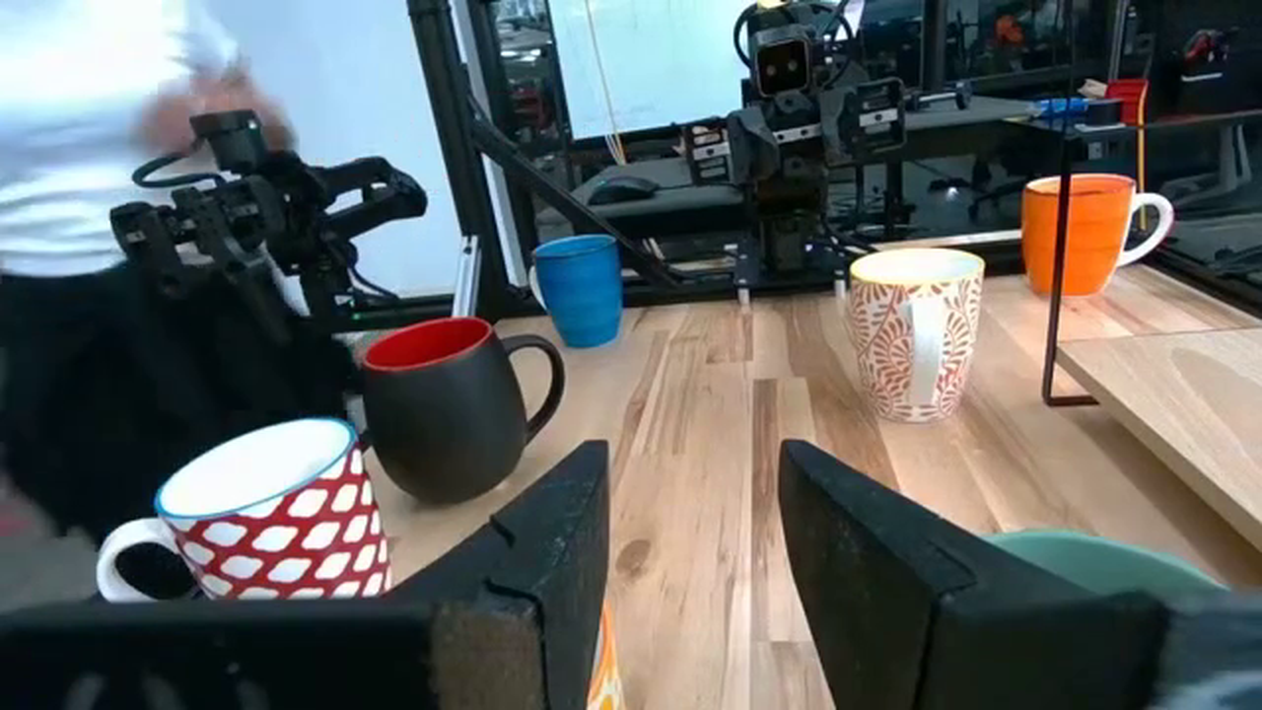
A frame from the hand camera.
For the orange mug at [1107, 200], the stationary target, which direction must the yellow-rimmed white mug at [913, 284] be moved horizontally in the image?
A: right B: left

A

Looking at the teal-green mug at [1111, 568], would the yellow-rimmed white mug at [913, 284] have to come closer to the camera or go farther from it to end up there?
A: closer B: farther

A

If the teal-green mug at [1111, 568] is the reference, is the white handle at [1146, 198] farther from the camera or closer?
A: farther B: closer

A

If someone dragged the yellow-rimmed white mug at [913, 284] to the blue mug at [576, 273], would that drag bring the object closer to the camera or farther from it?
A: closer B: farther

B

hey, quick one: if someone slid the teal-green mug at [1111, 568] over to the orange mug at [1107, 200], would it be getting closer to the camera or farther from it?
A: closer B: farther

B

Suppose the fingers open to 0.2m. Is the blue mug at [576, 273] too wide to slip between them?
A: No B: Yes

A

